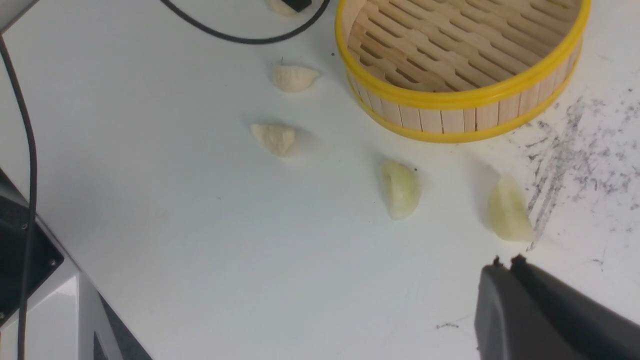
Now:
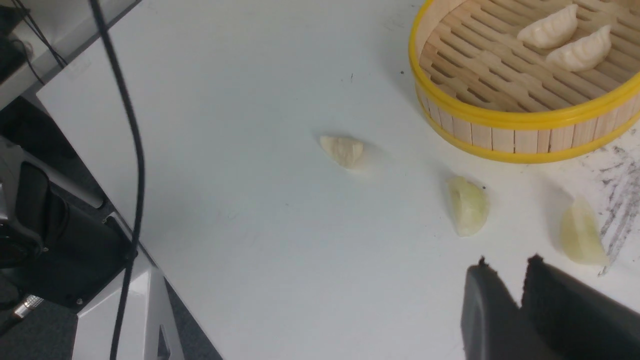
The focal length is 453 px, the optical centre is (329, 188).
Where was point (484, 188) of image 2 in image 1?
[415, 170]
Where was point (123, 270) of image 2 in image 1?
[46, 277]
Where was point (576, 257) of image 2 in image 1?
[505, 235]
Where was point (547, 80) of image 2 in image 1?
[473, 57]
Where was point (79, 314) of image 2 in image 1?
[2, 328]
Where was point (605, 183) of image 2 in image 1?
[531, 158]
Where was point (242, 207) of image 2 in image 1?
[172, 203]
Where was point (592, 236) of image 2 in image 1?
[519, 212]
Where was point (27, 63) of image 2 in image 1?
out of view
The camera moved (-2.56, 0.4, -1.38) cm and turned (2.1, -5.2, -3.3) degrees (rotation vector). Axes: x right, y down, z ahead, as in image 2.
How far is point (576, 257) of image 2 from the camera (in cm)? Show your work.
In image 1: (505, 235)
Lens distortion: small
Without the rotation = (505, 235) rotated by (-2.1, 5.2, 3.3) degrees = (552, 266)
Shift in x = 552 - 576 = -24 px
Pixels from centre = 552 - 329 = 223 px
Depth = (focal length * move right - pixels from centre * move ahead) / shift = (453 * (-2.56) - 223 * (-1.38)) / (-24) = (-1159.68 - (-307.74)) / (-24) = -851.94 / (-24) = 35.5 cm
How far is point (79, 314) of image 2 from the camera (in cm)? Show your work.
In image 1: (2, 328)
Lens distortion: small
Without the rotation = (2, 328) rotated by (-2.1, 5.2, 3.3) degrees = (50, 320)
Shift in x = 50 - 79 = -29 px
Pixels from centre = 50 - 329 = -279 px
Depth = (focal length * move right - pixels from centre * move ahead) / shift = (453 * (-2.56) - (-279) * (-1.38)) / (-29) = (-1159.68 - 385.02) / (-29) = -1544.7 / (-29) = 53.3 cm
